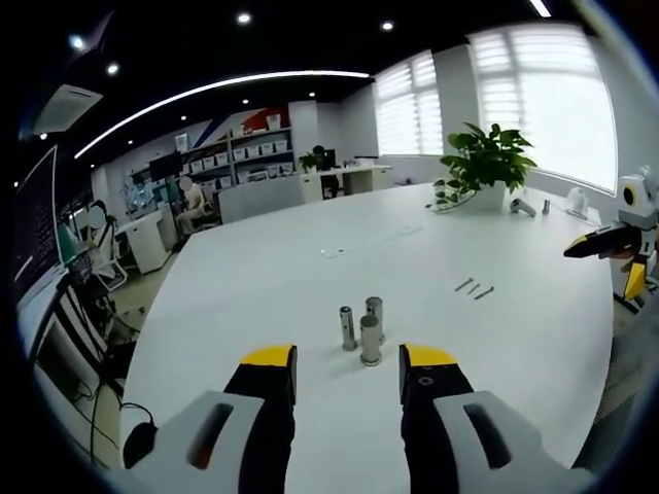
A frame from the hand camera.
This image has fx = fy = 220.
which is nearer, point (408, 87) or point (397, 286)
Tell me briefly.
Point (397, 286) is closer to the camera.
which is nearer, point (392, 108) or point (248, 260)
Tell me briefly.
Point (248, 260) is closer to the camera.
which is nearer, point (426, 303) or point (167, 190)
Tell me briefly.
Point (426, 303) is closer to the camera.
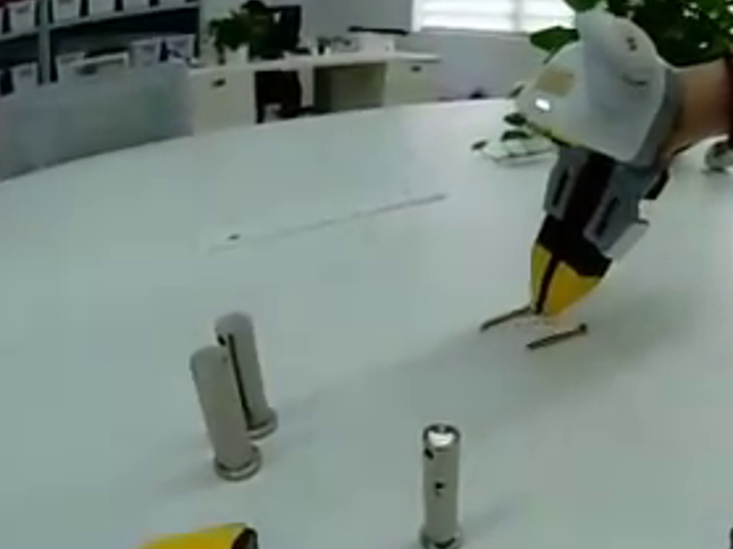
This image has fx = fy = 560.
which is nearer, point (658, 122) or point (245, 101)
Tell me briefly.
Point (658, 122) is closer to the camera.
which is nearer, point (650, 66) or point (363, 35)
Tell me briefly.
Point (650, 66) is closer to the camera.
which is nearer, point (61, 11) or point (361, 384)
Tell me briefly.
Point (361, 384) is closer to the camera.
